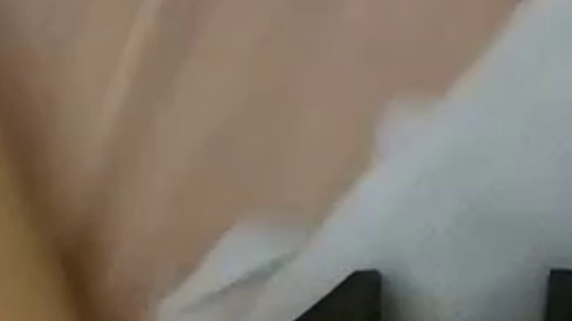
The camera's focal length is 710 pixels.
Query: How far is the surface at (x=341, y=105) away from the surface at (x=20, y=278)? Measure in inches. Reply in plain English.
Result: The distance from the surface at (x=341, y=105) to the surface at (x=20, y=278) is 2.8 inches.
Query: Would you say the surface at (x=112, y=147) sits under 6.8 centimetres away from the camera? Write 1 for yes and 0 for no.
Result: 0
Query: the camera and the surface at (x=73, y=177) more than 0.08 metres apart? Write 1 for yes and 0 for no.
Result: 1
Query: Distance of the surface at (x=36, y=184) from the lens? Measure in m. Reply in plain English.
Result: The surface at (x=36, y=184) has a depth from the camera of 0.157 metres.
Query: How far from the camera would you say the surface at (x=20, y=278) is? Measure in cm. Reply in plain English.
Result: The z-distance from the camera to the surface at (x=20, y=278) is 14.2 centimetres.
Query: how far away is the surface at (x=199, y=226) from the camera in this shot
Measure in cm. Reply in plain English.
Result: The camera is separated from the surface at (x=199, y=226) by 15.0 centimetres.
